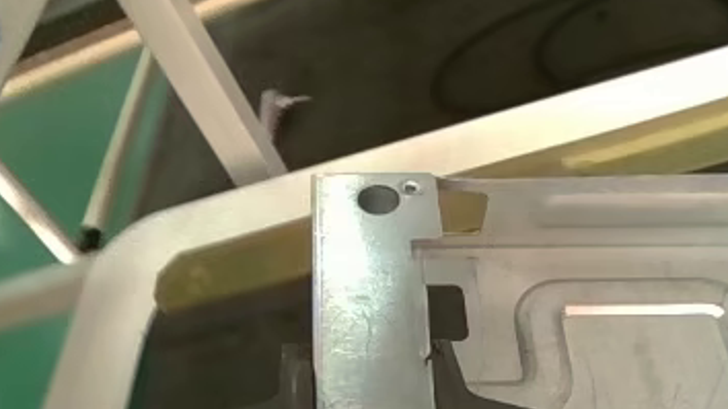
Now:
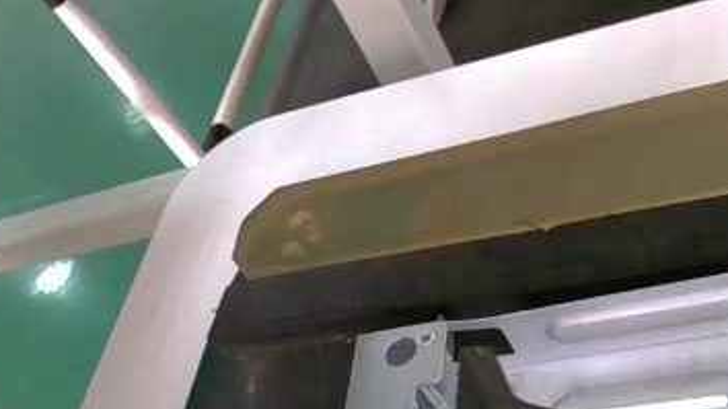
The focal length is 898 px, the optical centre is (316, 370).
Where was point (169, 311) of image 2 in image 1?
[101, 349]
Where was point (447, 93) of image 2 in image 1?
[288, 188]
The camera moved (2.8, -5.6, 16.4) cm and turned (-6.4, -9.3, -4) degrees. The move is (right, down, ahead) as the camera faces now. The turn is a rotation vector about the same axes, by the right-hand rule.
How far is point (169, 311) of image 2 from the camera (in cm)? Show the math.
Same point in image 1: (101, 349)
Lens distortion: small
Corrected for the turn = (101, 349) rotated by (6.4, 9.3, 4) degrees = (255, 240)
Disparity in x = 255 − 169 = 86 px
Pixels from centre = 255 − 316 = -61 px
Depth = (focal length × move right − pixels from centre × move ahead) / disparity = (898 × 2.8 − (-61) × 16.4) / 86 = (2514.4 − (-1000.4)) / 86 = 3514.8 / 86 = 40.9 cm
